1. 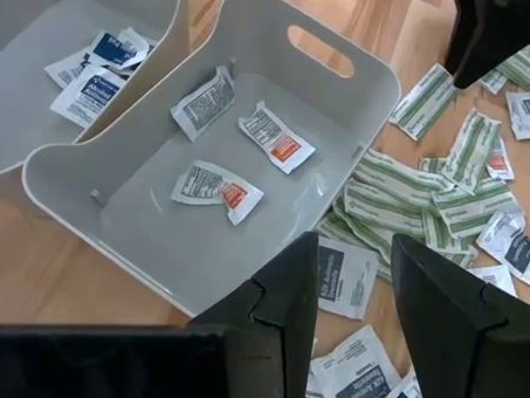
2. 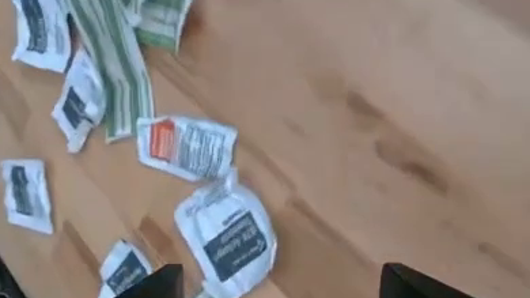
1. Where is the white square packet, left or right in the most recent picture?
Left
